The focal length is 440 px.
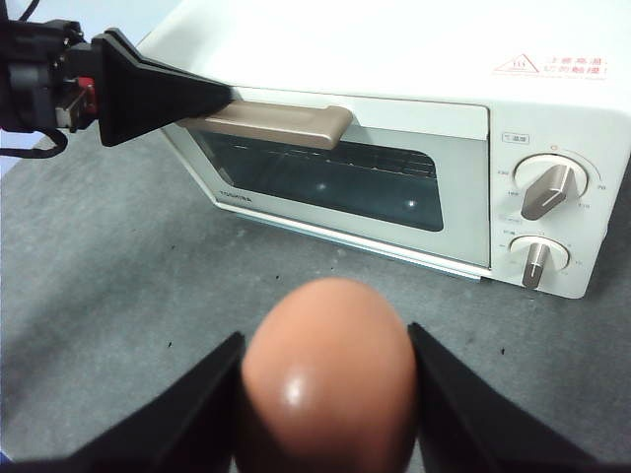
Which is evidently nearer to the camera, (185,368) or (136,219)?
(185,368)

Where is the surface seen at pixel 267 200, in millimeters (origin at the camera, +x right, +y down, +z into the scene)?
(-56, -35, 444)

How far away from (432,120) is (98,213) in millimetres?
502

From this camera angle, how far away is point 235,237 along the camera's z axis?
1.631 feet

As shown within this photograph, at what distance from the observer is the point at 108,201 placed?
0.60 m

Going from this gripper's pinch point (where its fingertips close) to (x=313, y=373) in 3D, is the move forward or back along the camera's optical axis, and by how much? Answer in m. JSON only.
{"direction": "back", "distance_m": 0.032}

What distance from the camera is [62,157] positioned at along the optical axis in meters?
0.70

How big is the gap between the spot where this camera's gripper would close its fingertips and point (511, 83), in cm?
16.6

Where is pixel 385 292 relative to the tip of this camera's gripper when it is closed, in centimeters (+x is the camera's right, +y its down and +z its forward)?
(5.6, 2.2, 28.1)

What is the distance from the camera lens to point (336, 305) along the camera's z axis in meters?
0.10

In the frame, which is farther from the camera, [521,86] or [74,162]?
[74,162]

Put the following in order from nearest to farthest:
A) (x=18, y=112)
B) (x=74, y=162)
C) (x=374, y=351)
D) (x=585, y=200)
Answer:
(x=374, y=351)
(x=585, y=200)
(x=18, y=112)
(x=74, y=162)

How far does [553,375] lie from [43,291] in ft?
1.79

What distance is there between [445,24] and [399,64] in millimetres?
41

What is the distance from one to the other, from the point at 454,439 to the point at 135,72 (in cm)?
27.6

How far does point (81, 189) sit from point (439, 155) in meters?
0.56

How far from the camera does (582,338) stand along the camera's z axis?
1.094ft

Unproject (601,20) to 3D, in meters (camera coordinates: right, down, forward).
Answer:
(0.141, -0.109, 0.225)

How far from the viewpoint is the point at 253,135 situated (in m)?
0.29

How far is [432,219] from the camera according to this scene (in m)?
0.33

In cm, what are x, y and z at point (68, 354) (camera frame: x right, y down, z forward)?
(-26.6, 12.5, 46.7)

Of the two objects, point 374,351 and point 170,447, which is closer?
point 170,447

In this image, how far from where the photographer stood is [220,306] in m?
0.45

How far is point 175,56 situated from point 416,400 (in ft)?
1.06

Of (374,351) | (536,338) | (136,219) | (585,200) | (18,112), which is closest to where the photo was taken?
(374,351)

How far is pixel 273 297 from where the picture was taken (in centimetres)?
43.6

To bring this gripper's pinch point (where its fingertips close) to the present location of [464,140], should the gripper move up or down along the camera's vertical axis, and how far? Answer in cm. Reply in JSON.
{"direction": "up", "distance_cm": 8.2}
